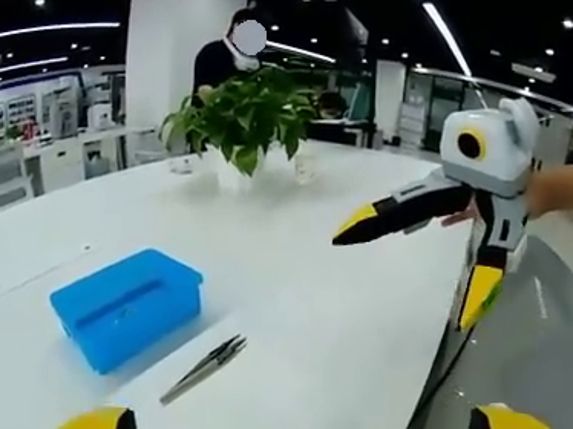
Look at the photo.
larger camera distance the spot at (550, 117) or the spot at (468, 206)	the spot at (550, 117)
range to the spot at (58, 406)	21.3 centimetres
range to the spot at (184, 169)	106.8 centimetres
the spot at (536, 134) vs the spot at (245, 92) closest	the spot at (536, 134)
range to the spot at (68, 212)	72.4 centimetres
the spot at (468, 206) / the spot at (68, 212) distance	87.8 centimetres
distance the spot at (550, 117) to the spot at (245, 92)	588.2 centimetres
